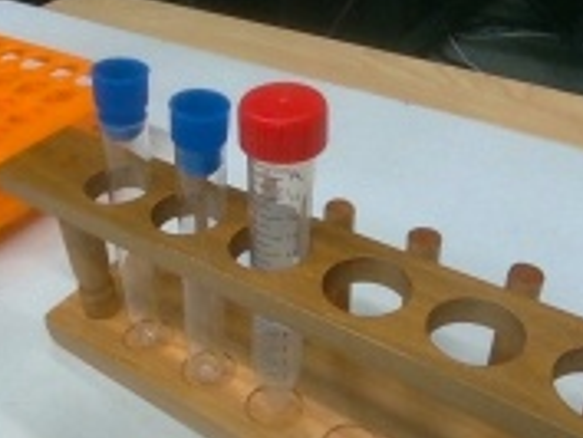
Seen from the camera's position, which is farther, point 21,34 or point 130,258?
point 21,34

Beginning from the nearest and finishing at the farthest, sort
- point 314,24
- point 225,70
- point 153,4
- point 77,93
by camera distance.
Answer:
point 77,93 → point 225,70 → point 153,4 → point 314,24

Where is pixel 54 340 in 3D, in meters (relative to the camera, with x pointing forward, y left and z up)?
(0.285, 0.097, -0.050)

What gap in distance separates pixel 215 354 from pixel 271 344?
0.124 feet

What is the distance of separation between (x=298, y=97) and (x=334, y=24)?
152.4 cm

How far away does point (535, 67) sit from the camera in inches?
72.87

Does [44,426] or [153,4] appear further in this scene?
[153,4]

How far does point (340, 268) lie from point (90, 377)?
131 millimetres

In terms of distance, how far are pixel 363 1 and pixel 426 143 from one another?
1.294 m

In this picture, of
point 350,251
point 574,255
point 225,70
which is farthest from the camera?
point 225,70

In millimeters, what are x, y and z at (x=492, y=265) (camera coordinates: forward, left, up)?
(315, -87, -20)

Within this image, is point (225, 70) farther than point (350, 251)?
Yes

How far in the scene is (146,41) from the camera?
53.0 centimetres

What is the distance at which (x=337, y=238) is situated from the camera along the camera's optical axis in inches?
7.79

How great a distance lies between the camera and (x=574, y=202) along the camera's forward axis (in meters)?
0.349

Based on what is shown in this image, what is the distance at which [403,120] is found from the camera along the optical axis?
0.420 m

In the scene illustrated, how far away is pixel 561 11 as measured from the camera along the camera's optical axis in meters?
1.689

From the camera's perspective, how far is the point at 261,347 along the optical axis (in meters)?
0.217

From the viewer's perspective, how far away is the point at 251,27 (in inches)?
23.19

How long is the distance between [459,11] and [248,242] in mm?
1939

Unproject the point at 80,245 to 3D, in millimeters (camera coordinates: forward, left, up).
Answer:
(254, 76, -10)

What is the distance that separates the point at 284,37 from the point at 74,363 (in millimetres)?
361

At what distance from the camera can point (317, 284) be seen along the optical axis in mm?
183
